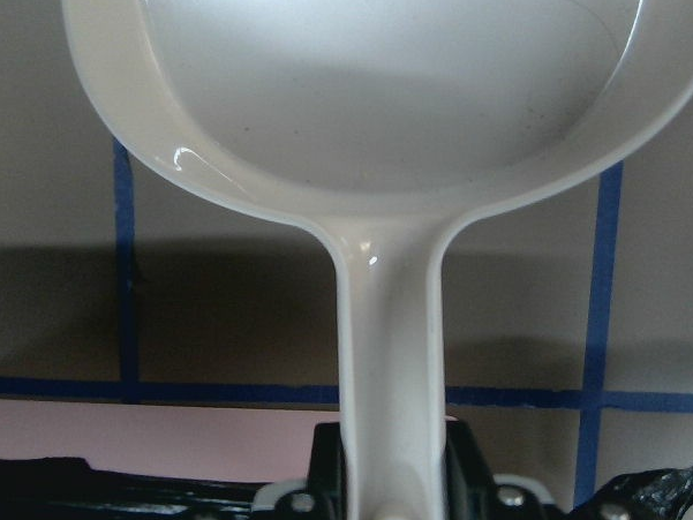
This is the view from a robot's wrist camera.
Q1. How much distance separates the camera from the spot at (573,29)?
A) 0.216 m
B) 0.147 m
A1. A

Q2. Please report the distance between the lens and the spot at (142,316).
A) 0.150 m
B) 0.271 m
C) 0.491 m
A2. B

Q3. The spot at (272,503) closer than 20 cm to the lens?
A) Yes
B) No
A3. A

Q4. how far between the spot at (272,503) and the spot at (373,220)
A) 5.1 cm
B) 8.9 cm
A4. B

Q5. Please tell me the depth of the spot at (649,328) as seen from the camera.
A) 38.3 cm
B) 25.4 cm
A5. B

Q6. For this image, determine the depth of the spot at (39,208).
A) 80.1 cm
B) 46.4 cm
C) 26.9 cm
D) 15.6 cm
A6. C

